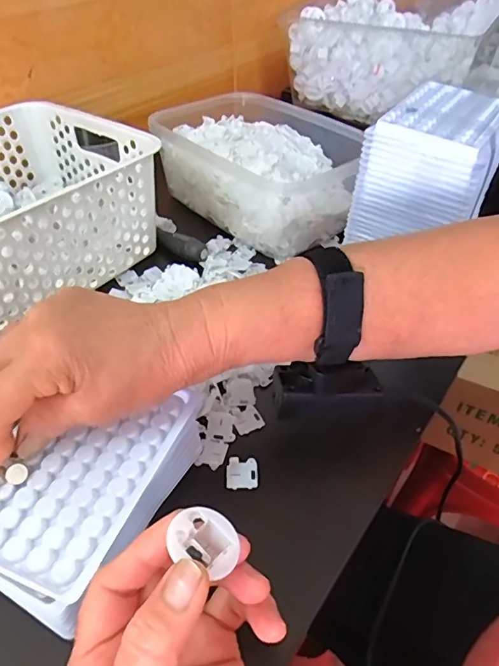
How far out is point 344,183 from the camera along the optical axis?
531 millimetres

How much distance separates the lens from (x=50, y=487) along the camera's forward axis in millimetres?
263

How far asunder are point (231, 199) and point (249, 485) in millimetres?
296

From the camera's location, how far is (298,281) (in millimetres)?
269

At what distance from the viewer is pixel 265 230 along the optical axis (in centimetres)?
47.0

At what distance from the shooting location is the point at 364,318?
27.1 centimetres

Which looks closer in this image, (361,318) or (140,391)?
(140,391)

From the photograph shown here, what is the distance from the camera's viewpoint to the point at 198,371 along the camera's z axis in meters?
0.258

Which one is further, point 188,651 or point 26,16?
point 26,16

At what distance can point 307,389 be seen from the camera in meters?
0.298

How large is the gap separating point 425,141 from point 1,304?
35.4cm

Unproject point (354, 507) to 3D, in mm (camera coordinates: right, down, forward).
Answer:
(79, 132, 360)

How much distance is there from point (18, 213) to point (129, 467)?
0.674 ft

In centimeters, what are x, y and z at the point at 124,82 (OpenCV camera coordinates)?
(-16.4, -32.9, 62.4)

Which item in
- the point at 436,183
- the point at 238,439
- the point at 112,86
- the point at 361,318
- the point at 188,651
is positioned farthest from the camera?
the point at 112,86

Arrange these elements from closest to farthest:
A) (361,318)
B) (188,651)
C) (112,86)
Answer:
(188,651)
(361,318)
(112,86)

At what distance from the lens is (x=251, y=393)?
364 millimetres

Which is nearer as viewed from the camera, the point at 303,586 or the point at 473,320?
the point at 473,320

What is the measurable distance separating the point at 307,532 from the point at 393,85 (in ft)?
2.092

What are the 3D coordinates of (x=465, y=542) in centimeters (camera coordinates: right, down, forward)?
(22.4, 21.7, 49.3)

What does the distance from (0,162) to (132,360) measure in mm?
395

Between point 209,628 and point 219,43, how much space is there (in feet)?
2.465

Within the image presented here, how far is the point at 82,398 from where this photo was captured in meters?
0.237
